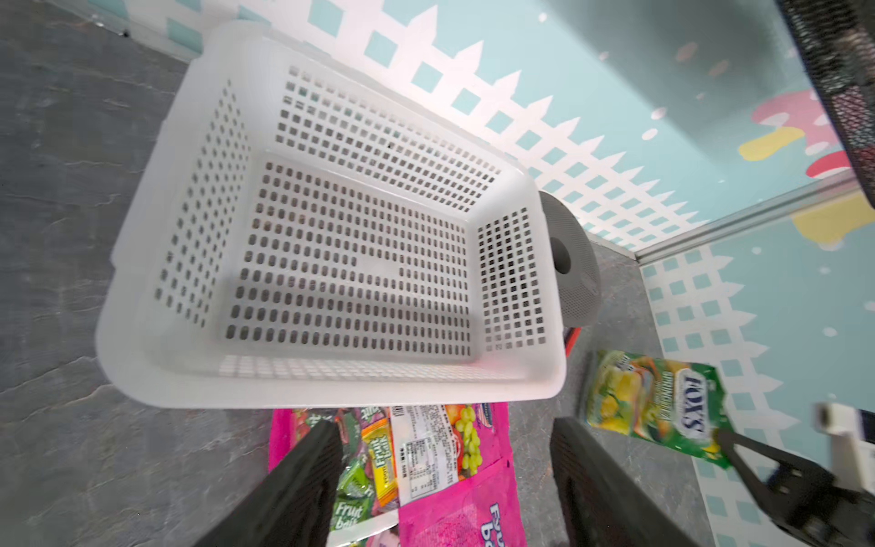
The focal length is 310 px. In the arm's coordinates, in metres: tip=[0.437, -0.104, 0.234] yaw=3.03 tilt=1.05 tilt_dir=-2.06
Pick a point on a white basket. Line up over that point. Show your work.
White basket: at (332, 260)
Spot straight below the gripper: (300, 434)
Error right in the image ~ 0.003 m
Error up in the image ~ 0.156 m
Image right, in the arm's axes = (cos(yaw), sin(yaw)) = (cos(3.03), sin(3.03)) = (-0.994, 0.111)
Image up, in the arm's axes = (-sin(yaw), cos(yaw)) = (-0.111, -0.994)
Move = error right * image right + error up * image up = 0.003 * (-0.994, 0.111) + 0.156 * (-0.111, -0.994) = (-0.020, -0.155) m
Target = tip + move = (0.437, -0.104) + (-0.020, -0.155) = (0.417, -0.259) m
Distance to move = sqrt((-0.020)**2 + (-0.155)**2) = 0.156 m
Lined up to begin with (within 0.02 m)? 0.156 >= 0.02, so no
